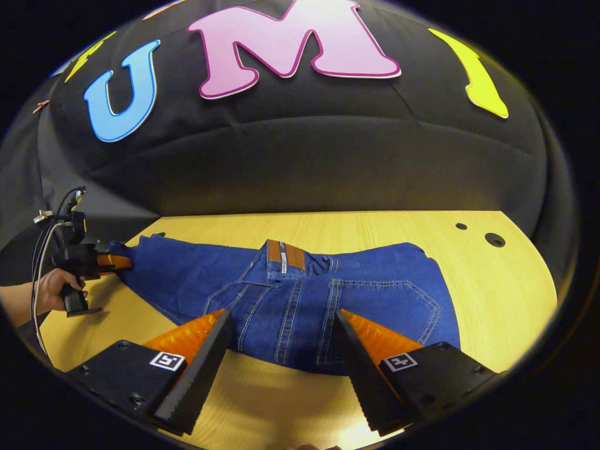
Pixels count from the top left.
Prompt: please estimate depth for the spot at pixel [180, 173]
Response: Looks like 44 cm.

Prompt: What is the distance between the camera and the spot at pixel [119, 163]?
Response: Close to 41 cm.

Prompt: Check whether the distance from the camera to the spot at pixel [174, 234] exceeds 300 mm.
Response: yep

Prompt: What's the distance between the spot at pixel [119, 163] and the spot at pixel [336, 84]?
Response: Somewhere around 65 cm.

